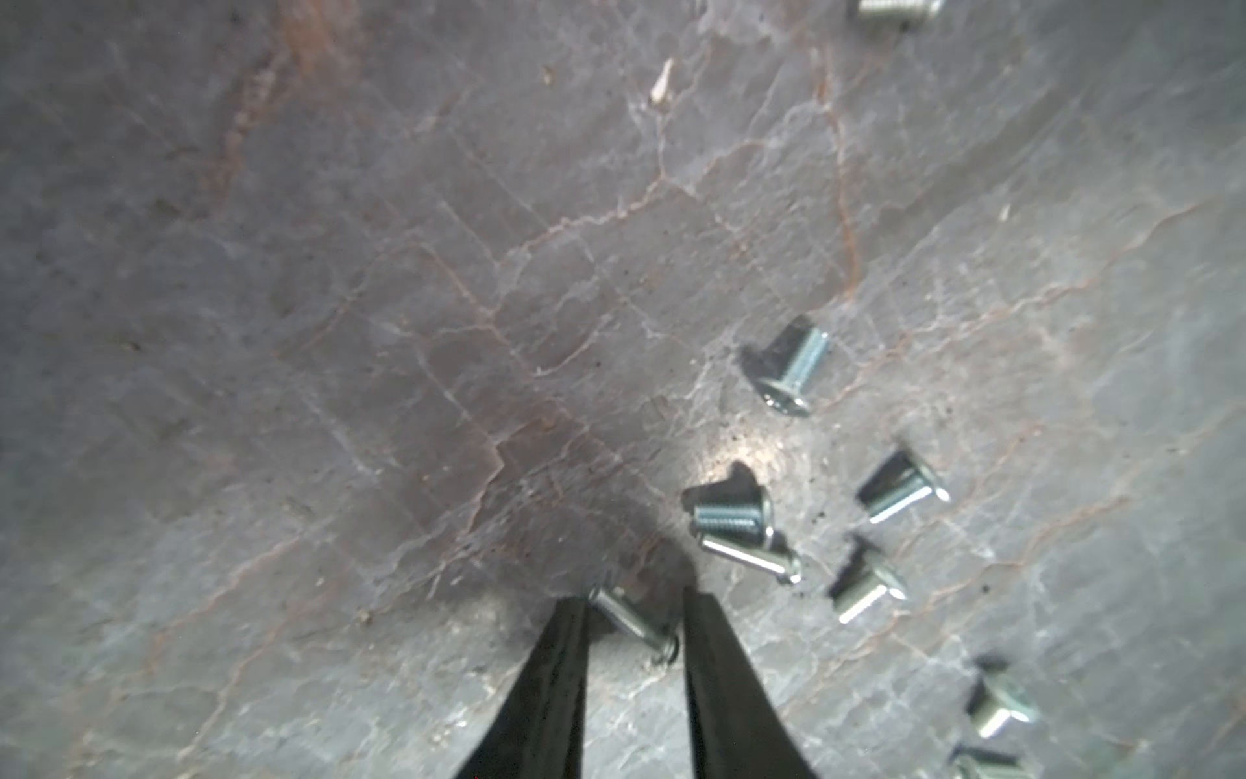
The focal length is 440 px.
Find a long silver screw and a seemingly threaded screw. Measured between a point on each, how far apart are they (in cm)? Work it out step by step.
Long silver screw: pixel (880, 582), depth: about 9.3 cm
Seemingly threaded screw: pixel (716, 517), depth: about 8.9 cm
Difference across the image: about 3.9 cm
Depth difference = 9.3 - 8.9 = 0.4 cm
Straight-line distance = sqrt(difference across the image^2 + depth difference^2) = sqrt(3.9^2 + 0.4^2) = 3.9 cm
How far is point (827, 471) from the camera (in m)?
0.09
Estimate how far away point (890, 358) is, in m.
0.09
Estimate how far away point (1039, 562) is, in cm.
10.7
